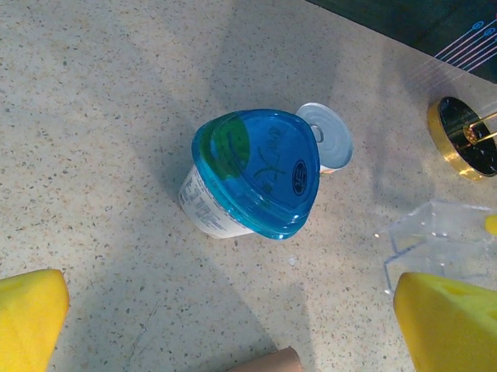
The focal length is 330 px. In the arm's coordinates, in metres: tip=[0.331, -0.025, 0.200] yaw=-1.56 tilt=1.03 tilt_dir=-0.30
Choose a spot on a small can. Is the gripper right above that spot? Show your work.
Small can: at (333, 138)
Going straight down, the gripper lands at: (116, 318)
Offset right in the picture ≈ 0.179 m
Offset up in the picture ≈ 0.173 m
Picture right, in the arm's axes = (cos(yaw), sin(yaw)) = (cos(-1.56), sin(-1.56)) = (0.011, -1.000)
Picture up, in the arm's axes = (-sin(yaw), cos(yaw)) = (1.000, 0.011)
Move = offset right × picture right + offset up × picture up = 0.179 × (0.011, -1.000) + 0.173 × (1.000, 0.011) = (0.175, -0.177) m
Goal = tip + move = (0.331, -0.025) + (0.175, -0.177) = (0.506, -0.202) m
Distance to move = √(0.175² + (-0.177)²) = 0.249 m
Lined up (within 0.02 m)? 0.249 ≥ 0.02, so no
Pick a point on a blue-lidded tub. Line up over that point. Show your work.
Blue-lidded tub: at (252, 181)
Going straight down, the gripper lands at: (116, 318)
Offset right in the picture ≈ 0.055 m
Offset up in the picture ≈ 0.078 m
Picture right, in the arm's axes = (cos(yaw), sin(yaw)) = (cos(-1.56), sin(-1.56)) = (0.011, -1.000)
Picture up, in the arm's axes = (-sin(yaw), cos(yaw)) = (1.000, 0.011)
Move = offset right × picture right + offset up × picture up = 0.055 × (0.011, -1.000) + 0.078 × (1.000, 0.011) = (0.079, -0.054) m
Goal = tip + move = (0.331, -0.025) + (0.079, -0.054) = (0.410, -0.079) m
Distance to move = √(0.079² + (-0.054)²) = 0.096 m
Lined up before the move (within 0.02 m)? 0.096 ≥ 0.02, so no
